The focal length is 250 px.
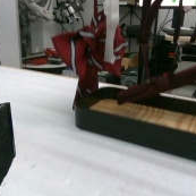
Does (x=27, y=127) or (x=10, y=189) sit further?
(x=27, y=127)

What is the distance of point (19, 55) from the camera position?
253.8cm

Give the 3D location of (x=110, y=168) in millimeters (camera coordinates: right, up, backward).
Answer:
(12, -66, -230)

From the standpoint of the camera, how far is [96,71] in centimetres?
34.3

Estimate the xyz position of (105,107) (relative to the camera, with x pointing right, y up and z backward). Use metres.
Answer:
(0.011, -0.013, -0.349)

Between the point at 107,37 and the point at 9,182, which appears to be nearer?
the point at 9,182

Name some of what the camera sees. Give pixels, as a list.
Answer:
- tie rack (142,77)

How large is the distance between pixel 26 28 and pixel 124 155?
10.002 feet

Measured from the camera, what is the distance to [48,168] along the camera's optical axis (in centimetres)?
22.6

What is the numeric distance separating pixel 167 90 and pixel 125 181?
15.0 cm

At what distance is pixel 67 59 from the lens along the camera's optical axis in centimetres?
28.2

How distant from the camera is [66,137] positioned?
11.12 inches

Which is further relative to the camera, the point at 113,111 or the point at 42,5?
the point at 42,5

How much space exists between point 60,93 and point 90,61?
0.129 meters

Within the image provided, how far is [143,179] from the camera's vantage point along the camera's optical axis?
21.6cm

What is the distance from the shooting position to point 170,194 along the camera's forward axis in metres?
0.200

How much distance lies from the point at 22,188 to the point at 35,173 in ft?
0.071

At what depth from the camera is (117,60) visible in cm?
36.4
